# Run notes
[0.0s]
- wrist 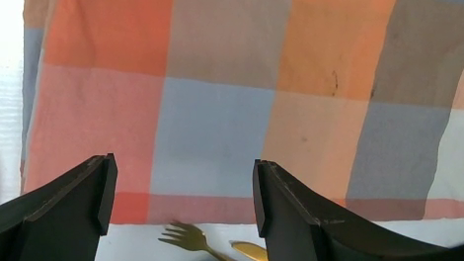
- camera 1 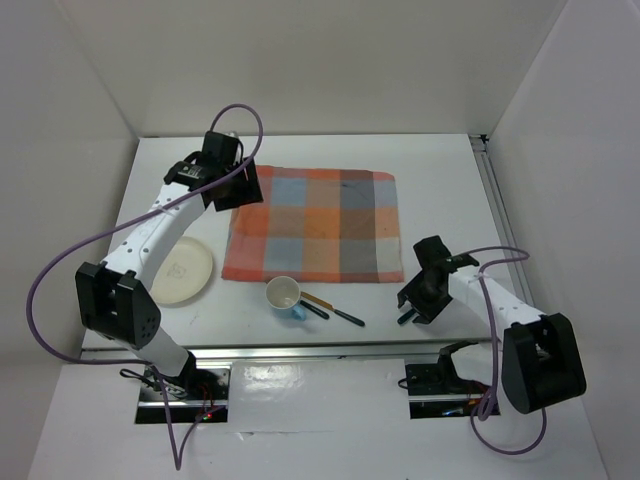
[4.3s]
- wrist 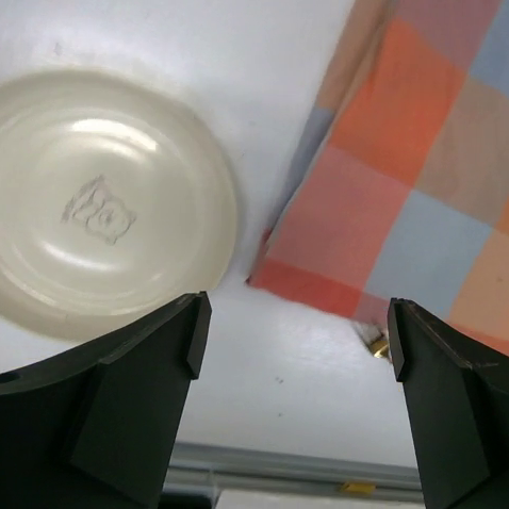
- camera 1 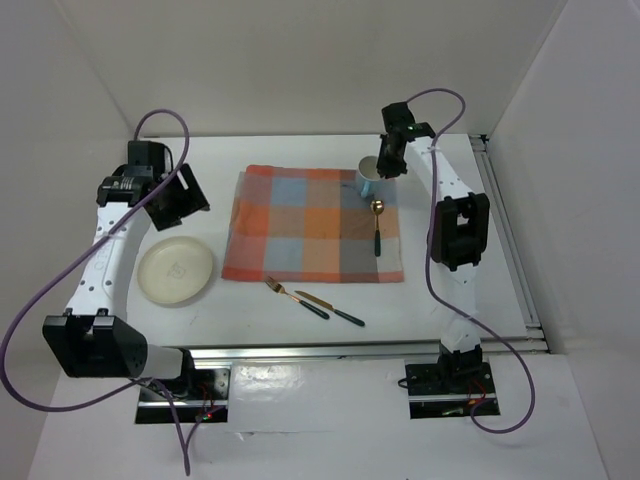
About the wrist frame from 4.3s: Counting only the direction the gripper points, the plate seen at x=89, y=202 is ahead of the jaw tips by 146 mm.
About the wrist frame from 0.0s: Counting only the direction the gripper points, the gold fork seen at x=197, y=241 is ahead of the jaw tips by 68 mm.
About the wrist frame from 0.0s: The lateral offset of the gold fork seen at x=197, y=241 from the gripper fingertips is 6 mm right.
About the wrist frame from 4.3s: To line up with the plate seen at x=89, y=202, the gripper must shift left.
